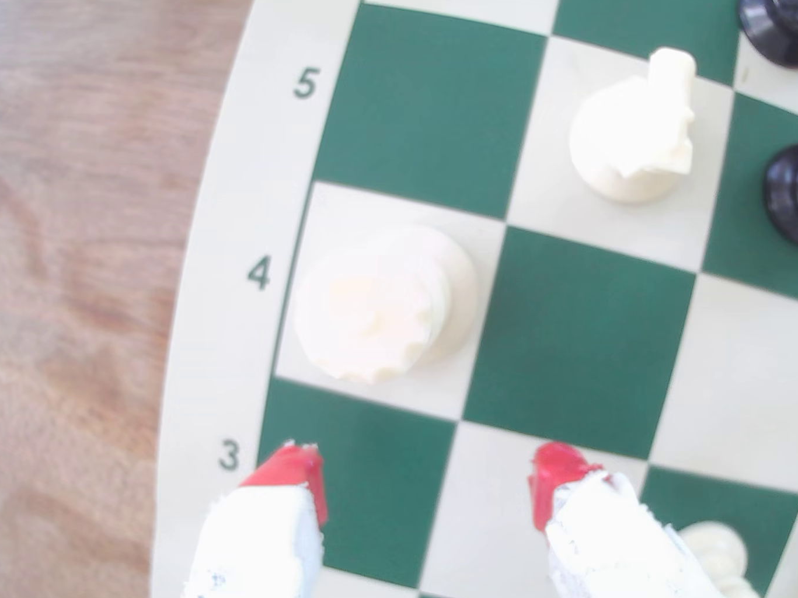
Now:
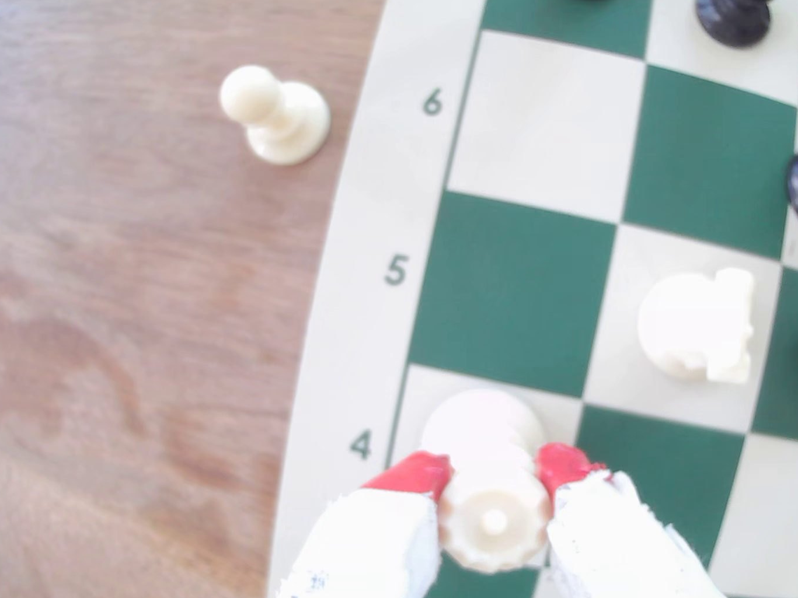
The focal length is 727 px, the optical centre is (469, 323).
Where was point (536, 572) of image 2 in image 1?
[452, 425]
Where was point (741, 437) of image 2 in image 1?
[691, 276]
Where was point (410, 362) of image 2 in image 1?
[315, 179]
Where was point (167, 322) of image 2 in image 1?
[75, 156]
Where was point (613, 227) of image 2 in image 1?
[543, 38]
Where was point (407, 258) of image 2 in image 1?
[318, 71]
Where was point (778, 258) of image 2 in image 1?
[729, 84]
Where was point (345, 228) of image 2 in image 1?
[257, 44]
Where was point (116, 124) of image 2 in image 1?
out of view
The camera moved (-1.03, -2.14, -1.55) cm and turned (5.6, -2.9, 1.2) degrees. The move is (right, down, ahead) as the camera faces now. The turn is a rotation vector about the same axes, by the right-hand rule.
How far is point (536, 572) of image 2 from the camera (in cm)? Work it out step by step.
Same point in image 1: (452, 425)
Lens distortion: too large to triangulate
Estimated depth ≈ 14.6 cm
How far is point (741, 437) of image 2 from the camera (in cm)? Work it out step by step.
Same point in image 1: (691, 276)
Lens distortion: too large to triangulate
Estimated depth ≈ 14.2 cm
